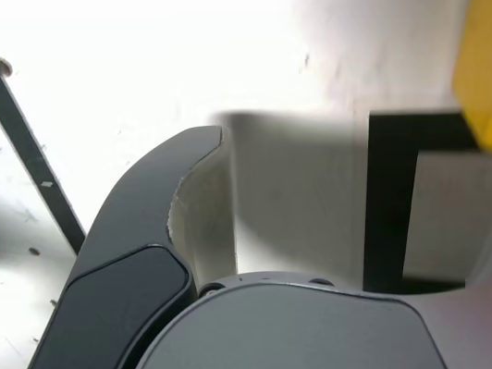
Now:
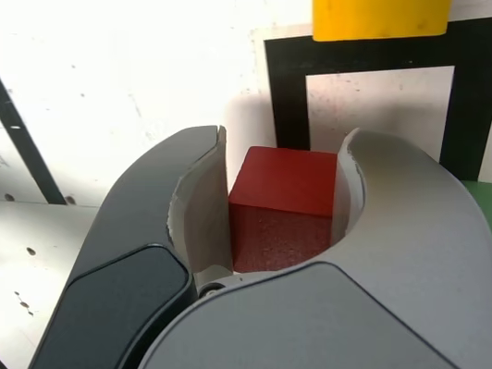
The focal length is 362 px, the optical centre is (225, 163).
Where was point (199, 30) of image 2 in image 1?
[284, 98]
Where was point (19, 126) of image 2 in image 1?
[52, 182]
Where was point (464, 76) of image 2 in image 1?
out of view
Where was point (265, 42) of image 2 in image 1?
[367, 115]
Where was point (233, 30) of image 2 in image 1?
[328, 100]
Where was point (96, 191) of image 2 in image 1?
hidden
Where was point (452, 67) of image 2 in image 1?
out of view
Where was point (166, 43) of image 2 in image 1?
[240, 109]
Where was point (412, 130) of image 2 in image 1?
out of view
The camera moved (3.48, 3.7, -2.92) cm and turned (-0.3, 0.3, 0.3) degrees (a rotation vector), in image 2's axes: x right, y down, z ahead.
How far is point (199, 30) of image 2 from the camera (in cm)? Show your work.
Match in image 1: (284, 98)
Lens distortion: small
Corrected for the turn = (284, 98) rotated by (0.3, -0.3, -0.3) degrees = (282, 96)
Shift in x = 282 − 199 = 83 px
Pixels from centre = 282 − 225 = 57 px
Depth = (focal length × move right − pixels from centre × move ahead) / shift = (362 × 3.48 − 57 × (-2.92)) / 83 = (1259.76 − (-166.44)) / 83 = 1426.2 / 83 = 17.2 cm
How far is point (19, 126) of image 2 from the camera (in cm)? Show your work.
Match in image 1: (52, 182)
Lens distortion: small
Corrected for the turn = (52, 182) rotated by (0.3, -0.3, -0.3) degrees = (50, 181)
Shift in y = 181 − 126 = 55 px
Pixels from centre = 181 − 163 = 18 px
Depth = (focal length × move down − pixels from centre × move ahead) / shift = (362 × 3.7 − 18 × (-2.92)) / 55 = (1339.4 − (-52.56)) / 55 = 1391.96 / 55 = 25.3 cm
